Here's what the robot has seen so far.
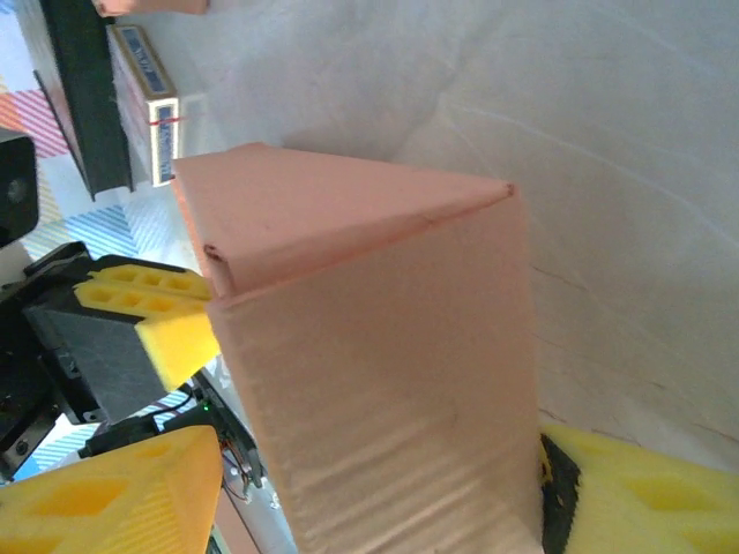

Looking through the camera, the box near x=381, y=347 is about 6.2 cm away.
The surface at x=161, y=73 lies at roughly 26.7 cm from the camera.
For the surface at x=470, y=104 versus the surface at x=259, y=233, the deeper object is the surface at x=470, y=104.
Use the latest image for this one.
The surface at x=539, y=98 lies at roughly 8.9 cm from the camera.
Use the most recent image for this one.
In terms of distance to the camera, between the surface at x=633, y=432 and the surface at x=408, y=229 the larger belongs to the surface at x=633, y=432.
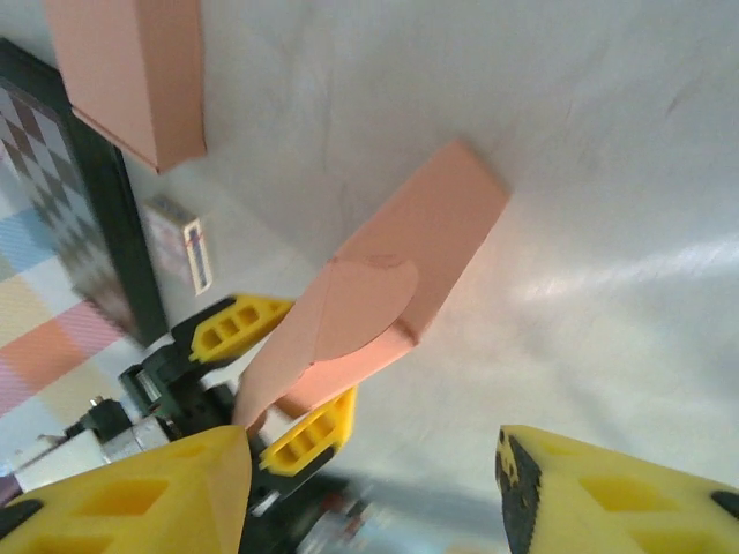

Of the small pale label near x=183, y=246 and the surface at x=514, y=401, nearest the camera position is the surface at x=514, y=401.
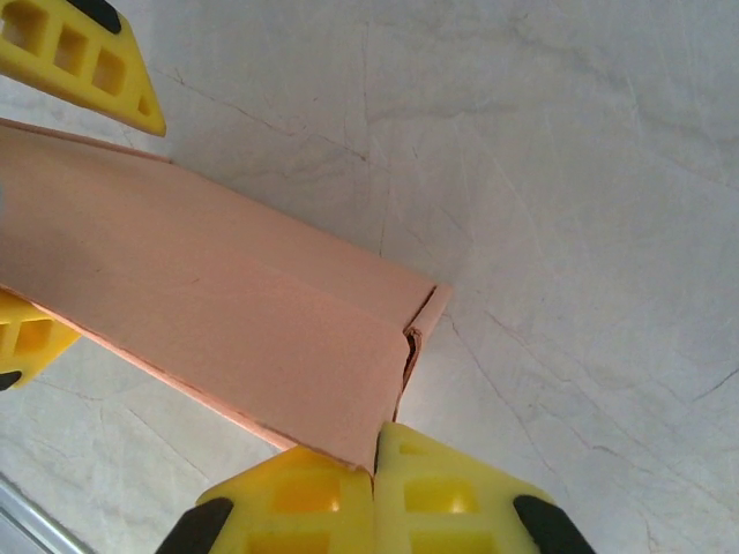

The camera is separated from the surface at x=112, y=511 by 26.2 cm.
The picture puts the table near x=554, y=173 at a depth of 19.4 cm.
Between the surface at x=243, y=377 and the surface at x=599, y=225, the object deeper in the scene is the surface at x=599, y=225.
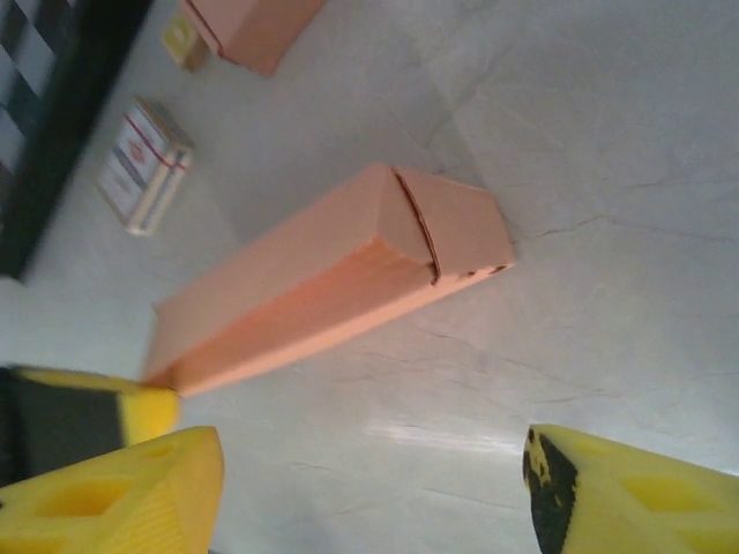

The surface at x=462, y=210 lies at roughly 18.6 cm from the camera.
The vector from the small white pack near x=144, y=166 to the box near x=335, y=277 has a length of 26.7 cm.
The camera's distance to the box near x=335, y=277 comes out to 14.0 cm.
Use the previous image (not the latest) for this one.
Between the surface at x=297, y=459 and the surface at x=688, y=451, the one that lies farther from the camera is the surface at x=688, y=451.
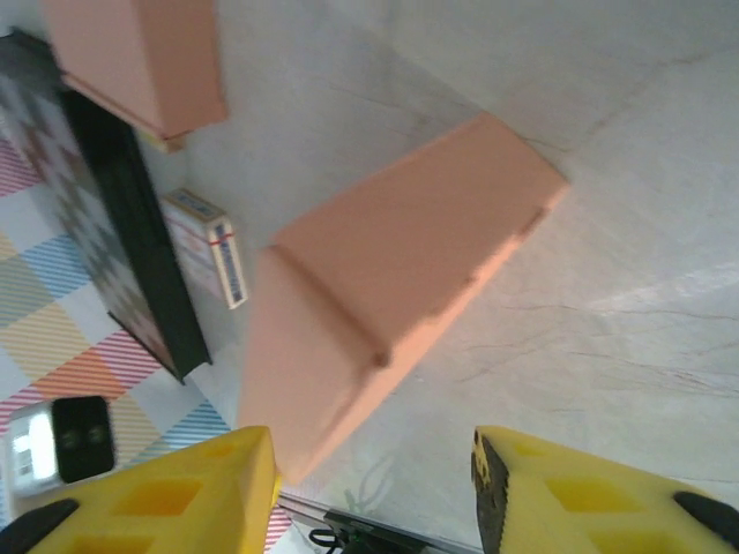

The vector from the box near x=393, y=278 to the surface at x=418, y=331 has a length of 1.4 cm.
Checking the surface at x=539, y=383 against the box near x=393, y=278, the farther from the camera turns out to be the surface at x=539, y=383.
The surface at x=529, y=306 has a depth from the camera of 19.6 cm.
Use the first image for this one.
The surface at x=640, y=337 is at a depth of 9.0 cm.
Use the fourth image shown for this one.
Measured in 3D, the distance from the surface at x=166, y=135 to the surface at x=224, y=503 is 28.7 cm.
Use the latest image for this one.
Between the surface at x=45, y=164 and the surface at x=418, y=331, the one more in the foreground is the surface at x=418, y=331.
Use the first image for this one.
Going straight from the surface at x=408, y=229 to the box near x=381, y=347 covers 1.7 cm.
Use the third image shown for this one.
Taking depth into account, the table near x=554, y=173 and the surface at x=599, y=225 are 3.0 cm apart.
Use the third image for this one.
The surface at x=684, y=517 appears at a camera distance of 20.7 cm.
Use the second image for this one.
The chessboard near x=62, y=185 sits 47.1 cm from the camera.
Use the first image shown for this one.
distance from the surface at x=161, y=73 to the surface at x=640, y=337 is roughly 28.3 cm
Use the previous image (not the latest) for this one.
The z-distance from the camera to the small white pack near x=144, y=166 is 33.9 cm.
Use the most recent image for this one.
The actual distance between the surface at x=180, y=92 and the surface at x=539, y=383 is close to 23.5 cm.
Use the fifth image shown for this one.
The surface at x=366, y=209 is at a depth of 12.1 cm.
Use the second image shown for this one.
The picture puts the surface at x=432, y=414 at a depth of 36.2 cm.
